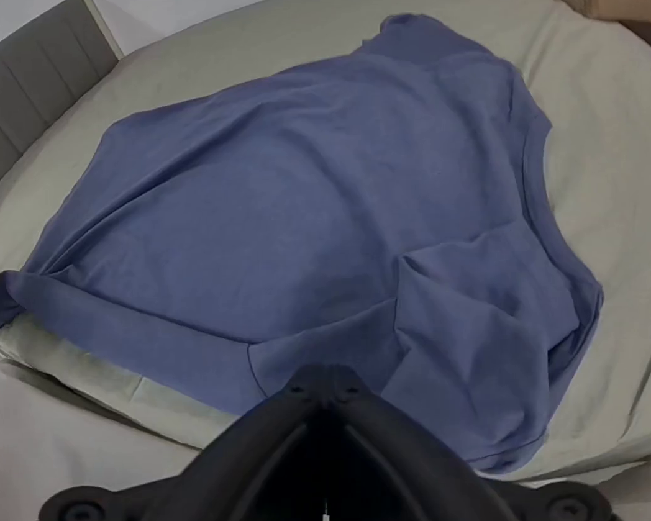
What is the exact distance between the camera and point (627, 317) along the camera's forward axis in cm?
16.9

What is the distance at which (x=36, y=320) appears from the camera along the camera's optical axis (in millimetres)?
312

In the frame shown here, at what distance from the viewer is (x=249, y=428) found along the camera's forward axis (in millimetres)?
77

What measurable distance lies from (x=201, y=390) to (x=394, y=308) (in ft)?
0.44

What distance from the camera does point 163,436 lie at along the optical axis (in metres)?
0.22

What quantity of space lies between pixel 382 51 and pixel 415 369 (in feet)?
1.35

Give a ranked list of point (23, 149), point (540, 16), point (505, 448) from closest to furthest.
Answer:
1. point (505, 448)
2. point (540, 16)
3. point (23, 149)

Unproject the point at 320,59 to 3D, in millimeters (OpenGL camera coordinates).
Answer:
(-7, 285, -450)

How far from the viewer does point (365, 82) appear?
1.249ft

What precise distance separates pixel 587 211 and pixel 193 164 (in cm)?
39.6

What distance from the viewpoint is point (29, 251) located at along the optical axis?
41.1 centimetres

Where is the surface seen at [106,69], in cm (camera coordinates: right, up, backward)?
(-88.5, 74.1, -109.7)

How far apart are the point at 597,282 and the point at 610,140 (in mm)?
174

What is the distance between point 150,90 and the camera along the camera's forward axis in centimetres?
65.2

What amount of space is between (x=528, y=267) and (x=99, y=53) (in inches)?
61.43

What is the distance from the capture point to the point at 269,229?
0.937 ft

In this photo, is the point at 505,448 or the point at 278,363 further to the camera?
the point at 278,363

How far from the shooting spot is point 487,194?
0.24 metres

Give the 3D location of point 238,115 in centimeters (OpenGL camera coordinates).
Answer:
(-10.7, 17.6, -39.9)

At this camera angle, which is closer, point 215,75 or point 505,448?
point 505,448

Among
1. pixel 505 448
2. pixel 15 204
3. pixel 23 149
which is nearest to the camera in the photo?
pixel 505 448

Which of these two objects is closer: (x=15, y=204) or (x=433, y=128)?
(x=433, y=128)

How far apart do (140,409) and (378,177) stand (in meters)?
0.26
